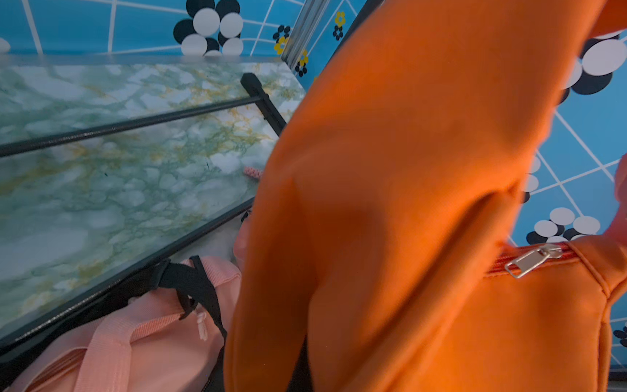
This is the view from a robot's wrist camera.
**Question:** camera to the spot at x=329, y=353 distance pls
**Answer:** 6.9 centimeters.

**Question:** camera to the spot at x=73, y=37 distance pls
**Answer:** 39.8 centimeters.

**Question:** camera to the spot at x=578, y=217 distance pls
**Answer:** 43.7 centimeters.

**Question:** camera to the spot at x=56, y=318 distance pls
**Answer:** 26.3 centimeters.

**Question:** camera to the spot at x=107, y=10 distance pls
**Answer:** 39.4 centimeters.

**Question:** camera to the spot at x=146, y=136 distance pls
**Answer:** 39.4 centimeters.

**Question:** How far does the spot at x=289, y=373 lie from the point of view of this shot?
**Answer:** 9.1 centimeters.

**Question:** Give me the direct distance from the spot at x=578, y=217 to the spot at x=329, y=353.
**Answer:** 61.9 centimeters.

